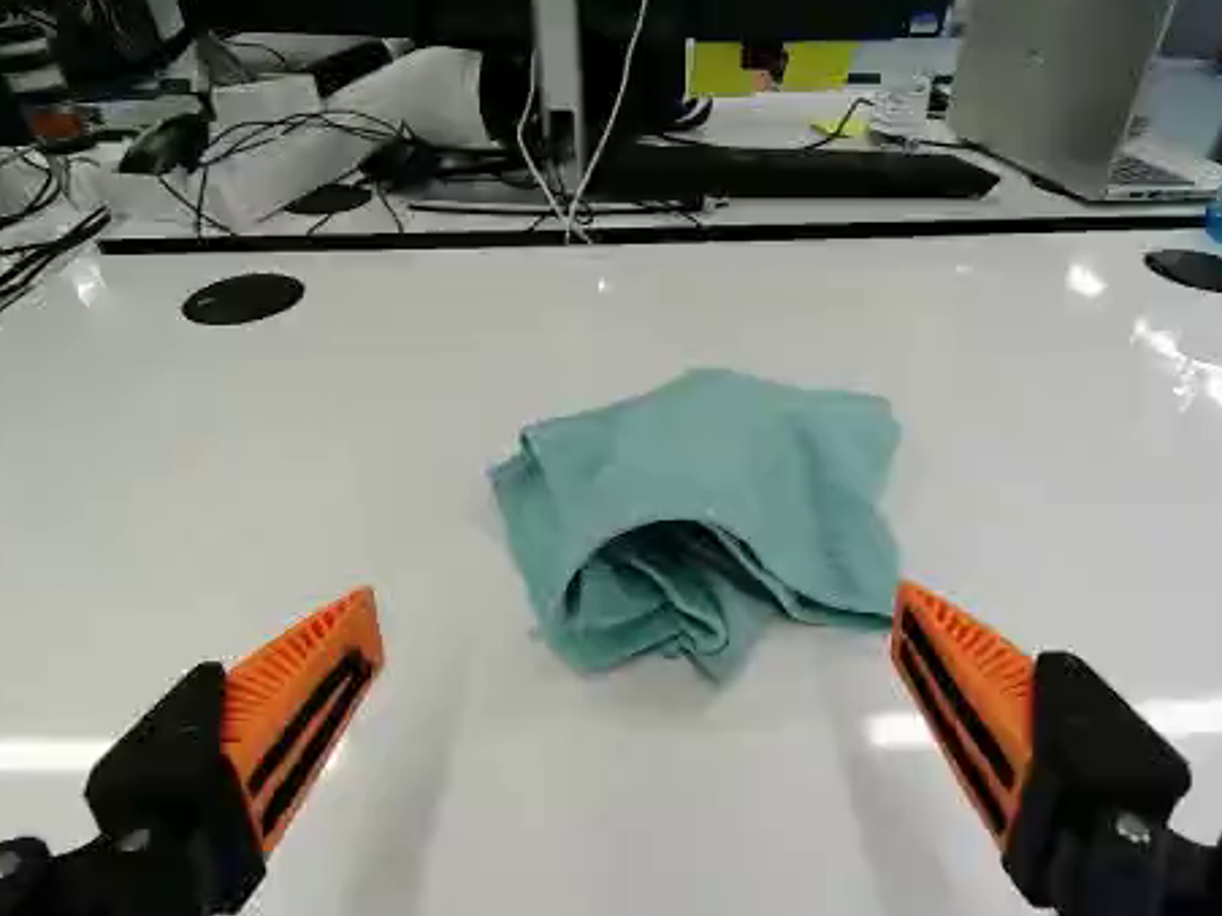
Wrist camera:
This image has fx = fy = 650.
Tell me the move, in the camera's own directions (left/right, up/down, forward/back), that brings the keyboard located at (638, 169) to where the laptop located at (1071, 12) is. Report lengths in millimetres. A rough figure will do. 448 to the right, then 160 up, then 19 back
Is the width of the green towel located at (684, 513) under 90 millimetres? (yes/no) no
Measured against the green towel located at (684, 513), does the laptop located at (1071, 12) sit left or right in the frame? right
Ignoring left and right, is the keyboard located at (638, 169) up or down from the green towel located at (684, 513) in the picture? up
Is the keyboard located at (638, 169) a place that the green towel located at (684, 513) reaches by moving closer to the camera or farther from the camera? farther
